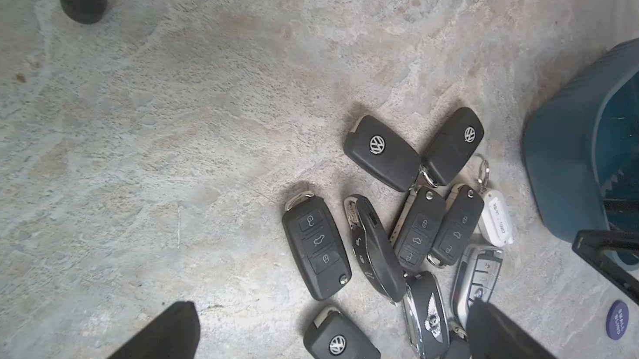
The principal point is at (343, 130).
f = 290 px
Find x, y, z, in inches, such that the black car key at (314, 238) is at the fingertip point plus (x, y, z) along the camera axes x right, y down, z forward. (-0.5, 0.2, 3.8)
